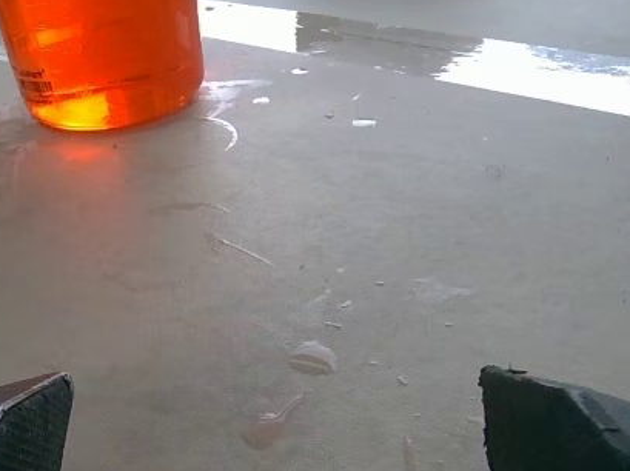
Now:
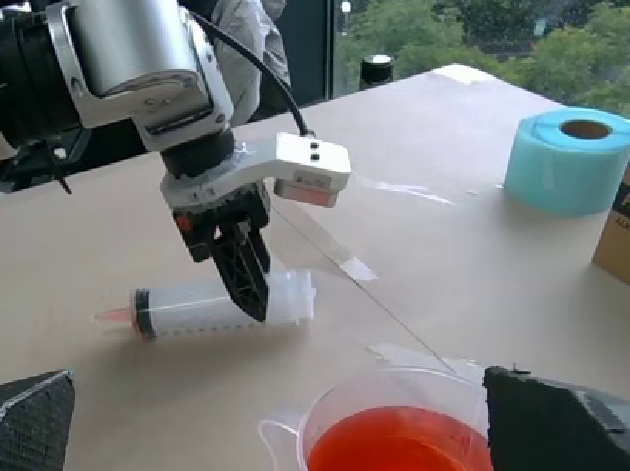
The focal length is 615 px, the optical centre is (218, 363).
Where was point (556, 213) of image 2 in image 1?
out of view
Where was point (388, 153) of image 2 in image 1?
out of view
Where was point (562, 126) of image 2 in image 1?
out of view
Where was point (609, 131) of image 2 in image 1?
out of view
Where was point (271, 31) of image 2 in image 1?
out of view
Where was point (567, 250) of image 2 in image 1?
out of view
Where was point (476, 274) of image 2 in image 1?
out of view
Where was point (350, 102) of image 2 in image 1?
out of view
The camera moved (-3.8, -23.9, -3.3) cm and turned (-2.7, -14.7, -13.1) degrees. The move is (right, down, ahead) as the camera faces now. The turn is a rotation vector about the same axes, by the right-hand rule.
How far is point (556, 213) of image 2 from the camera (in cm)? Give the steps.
Match in image 1: out of view, so can't triangulate
Depth by eye ≈ 50.6 cm
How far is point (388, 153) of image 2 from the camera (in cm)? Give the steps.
Match in image 1: out of view, so can't triangulate
Depth by eye ≈ 60.9 cm
